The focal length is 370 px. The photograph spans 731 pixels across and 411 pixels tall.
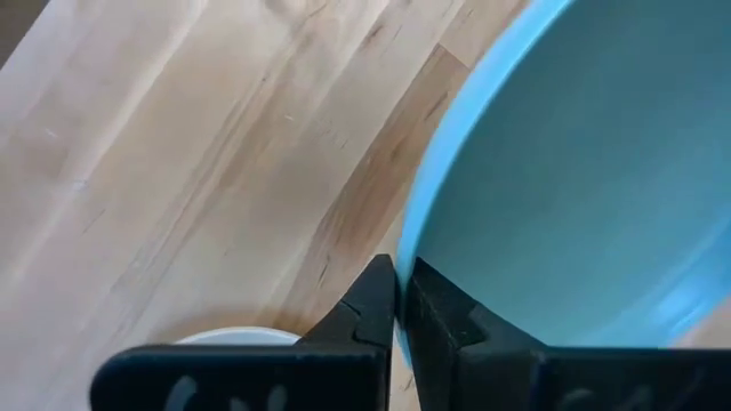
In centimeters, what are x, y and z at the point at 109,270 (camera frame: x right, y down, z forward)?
(-16.2, 3.8, 23.0)

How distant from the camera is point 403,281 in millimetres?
91

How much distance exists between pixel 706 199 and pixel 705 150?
26 mm

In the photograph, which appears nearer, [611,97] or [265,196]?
[611,97]

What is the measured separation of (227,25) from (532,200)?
0.700 feet

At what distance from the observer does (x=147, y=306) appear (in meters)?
0.236

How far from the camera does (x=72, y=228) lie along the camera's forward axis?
22.3 centimetres

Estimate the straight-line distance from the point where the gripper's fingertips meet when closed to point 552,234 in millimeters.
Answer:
61

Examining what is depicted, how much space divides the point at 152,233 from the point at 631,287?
264mm

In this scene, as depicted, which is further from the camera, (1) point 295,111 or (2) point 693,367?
(1) point 295,111

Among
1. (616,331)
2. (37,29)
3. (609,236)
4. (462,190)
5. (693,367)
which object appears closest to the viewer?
(693,367)

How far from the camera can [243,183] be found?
243 mm

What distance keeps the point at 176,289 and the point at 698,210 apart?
28.0 cm

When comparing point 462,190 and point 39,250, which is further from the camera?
point 39,250

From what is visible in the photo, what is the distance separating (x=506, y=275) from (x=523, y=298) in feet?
0.056

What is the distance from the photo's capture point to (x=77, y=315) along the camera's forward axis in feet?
0.748

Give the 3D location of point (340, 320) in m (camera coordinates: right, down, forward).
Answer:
(-0.005, 0.020, 0.067)

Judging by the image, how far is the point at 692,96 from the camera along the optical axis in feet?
0.393

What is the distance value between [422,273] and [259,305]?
19.0cm

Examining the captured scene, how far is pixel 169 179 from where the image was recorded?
233 millimetres

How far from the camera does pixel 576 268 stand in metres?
0.146

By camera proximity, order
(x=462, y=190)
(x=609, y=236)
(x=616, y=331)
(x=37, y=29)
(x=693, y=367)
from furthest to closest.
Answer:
(x=37, y=29)
(x=616, y=331)
(x=609, y=236)
(x=462, y=190)
(x=693, y=367)

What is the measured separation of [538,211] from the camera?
0.408 ft

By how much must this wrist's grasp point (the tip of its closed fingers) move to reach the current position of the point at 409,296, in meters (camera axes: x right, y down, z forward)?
(0.000, 0.002, -0.021)

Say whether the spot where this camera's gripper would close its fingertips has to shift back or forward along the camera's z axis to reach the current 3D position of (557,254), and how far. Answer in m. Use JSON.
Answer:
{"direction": "forward", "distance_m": 0.029}

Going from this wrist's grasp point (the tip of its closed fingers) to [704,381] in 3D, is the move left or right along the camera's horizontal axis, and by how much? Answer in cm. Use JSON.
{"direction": "right", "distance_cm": 2.4}

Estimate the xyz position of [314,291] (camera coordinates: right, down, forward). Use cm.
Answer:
(-3.7, 5.8, 25.9)
